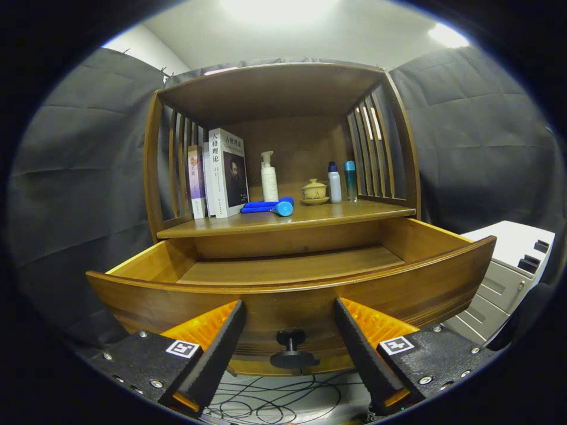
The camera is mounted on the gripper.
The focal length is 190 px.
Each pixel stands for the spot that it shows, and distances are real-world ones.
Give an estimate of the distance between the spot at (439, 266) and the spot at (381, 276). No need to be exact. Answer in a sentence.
Measured point to point, the spot at (439, 266) and the spot at (381, 276) are 7 cm apart.

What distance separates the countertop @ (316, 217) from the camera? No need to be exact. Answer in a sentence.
The distance from the camera to the countertop @ (316, 217) is 34 cm.

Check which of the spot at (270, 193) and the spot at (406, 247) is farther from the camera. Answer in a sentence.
Out of the spot at (270, 193) and the spot at (406, 247), the one further from the camera is the spot at (270, 193).

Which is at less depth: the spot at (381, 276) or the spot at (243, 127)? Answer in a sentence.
Between the spot at (381, 276) and the spot at (243, 127), the one closer to the camera is the spot at (381, 276).

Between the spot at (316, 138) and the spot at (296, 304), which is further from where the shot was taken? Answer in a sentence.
Between the spot at (296, 304) and the spot at (316, 138), the greater distance from the camera belongs to the spot at (316, 138).

